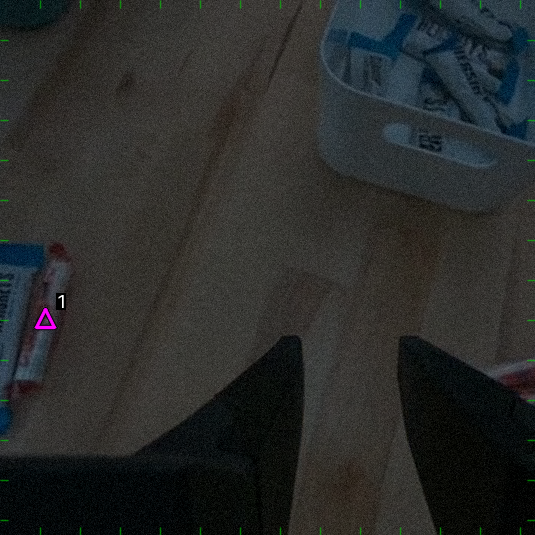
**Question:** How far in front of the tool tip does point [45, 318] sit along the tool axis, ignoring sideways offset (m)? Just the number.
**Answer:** 0.117

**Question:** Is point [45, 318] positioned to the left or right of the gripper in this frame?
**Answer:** left

